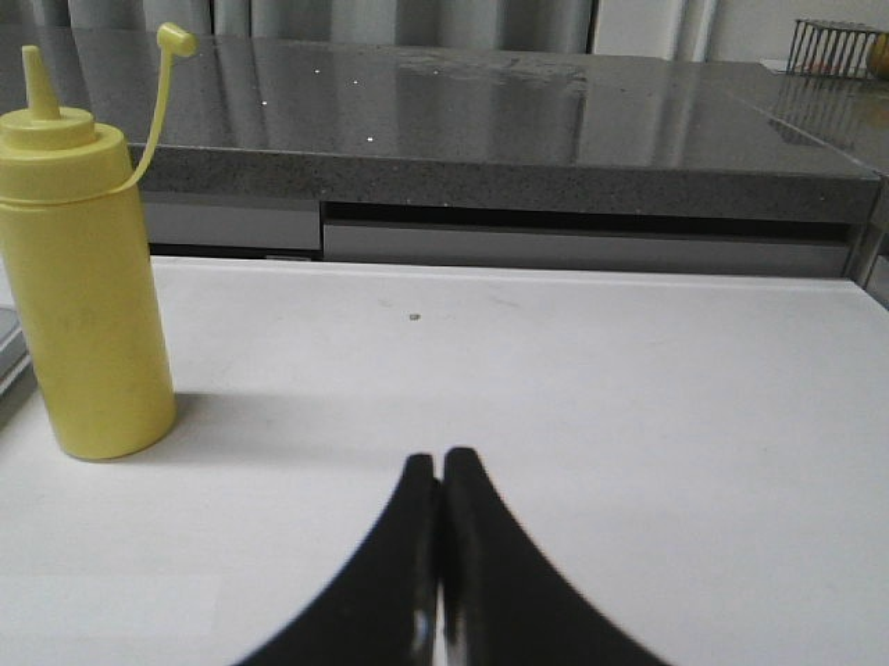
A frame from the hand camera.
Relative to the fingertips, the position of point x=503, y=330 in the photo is higher.
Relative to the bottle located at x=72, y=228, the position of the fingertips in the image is lower.
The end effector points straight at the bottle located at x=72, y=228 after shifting 6.4 inches left and 0.1 inches up.
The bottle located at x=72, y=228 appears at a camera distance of 11.6 inches.
